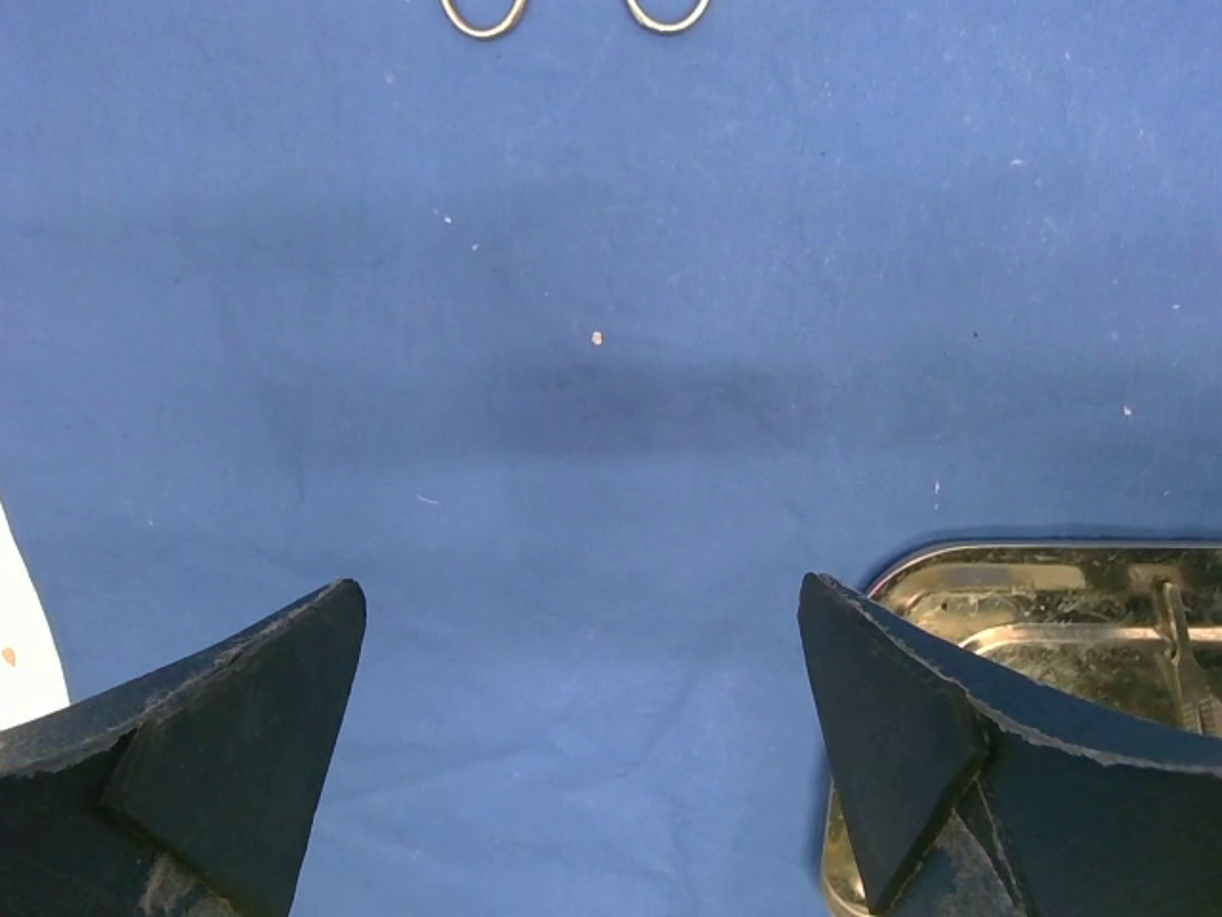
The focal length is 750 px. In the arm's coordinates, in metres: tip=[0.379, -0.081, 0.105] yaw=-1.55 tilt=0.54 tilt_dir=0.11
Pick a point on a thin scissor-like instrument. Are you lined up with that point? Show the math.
Thin scissor-like instrument: pixel (493, 33)
Where the gripper would land: (607, 461)
Offset right in the picture ≈ -0.030 m
Offset up in the picture ≈ 0.118 m
Picture right, in the arm's axes = (cos(yaw), sin(yaw)) = (cos(-1.55), sin(-1.55)) = (0.021, -1.000)
Picture up, in the arm's axes = (-sin(yaw), cos(yaw)) = (1.000, 0.021)
Move = offset right × picture right + offset up × picture up = -0.030 × (0.021, -1.000) + 0.118 × (1.000, 0.021) = (0.117, 0.032) m
New position = tip + move = (0.379, -0.081) + (0.117, 0.032) = (0.496, -0.049) m
Distance to move = √(0.117² + 0.032²) = 0.121 m
Lined up (within 0.02 m)? 0.121 ≥ 0.02, so no
